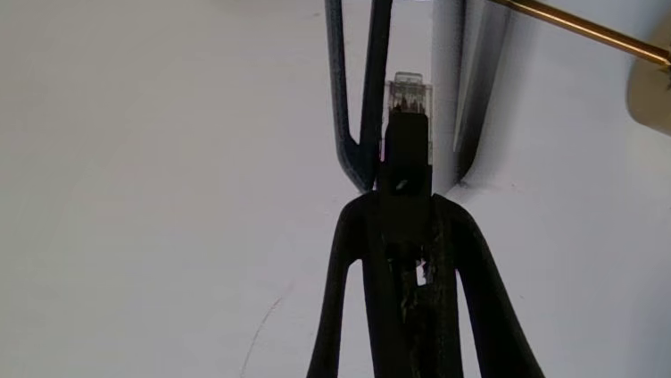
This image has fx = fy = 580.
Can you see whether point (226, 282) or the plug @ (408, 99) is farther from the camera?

point (226, 282)

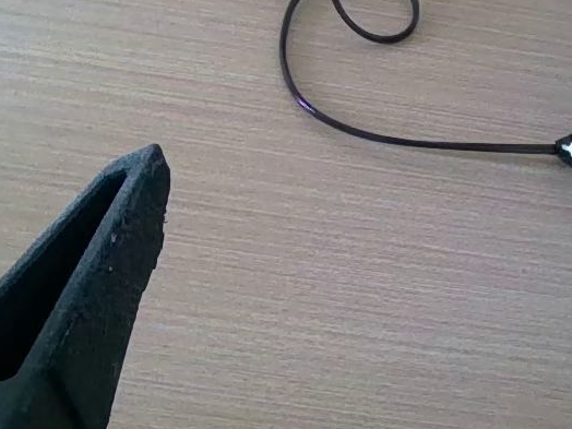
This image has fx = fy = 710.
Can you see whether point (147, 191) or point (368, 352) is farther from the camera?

point (368, 352)

